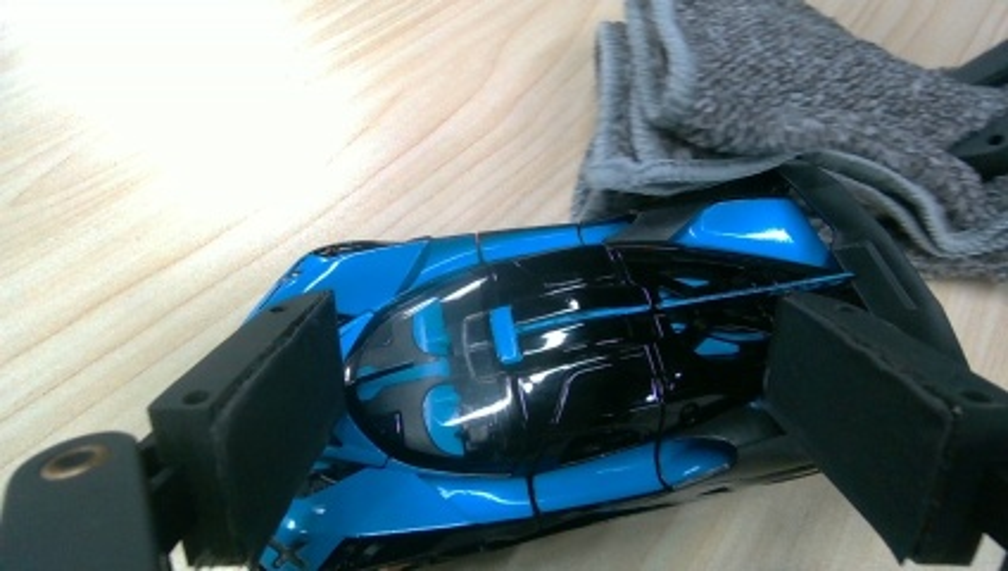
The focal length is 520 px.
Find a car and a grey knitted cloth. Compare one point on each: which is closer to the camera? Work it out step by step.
Car: pixel (550, 348), depth ≈ 9.4 cm
Grey knitted cloth: pixel (742, 86), depth ≈ 12.3 cm
Comparison: 9.4 < 12.3
Answer: car
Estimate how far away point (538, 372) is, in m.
0.092
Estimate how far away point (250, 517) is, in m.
0.063
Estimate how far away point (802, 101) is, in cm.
12.4
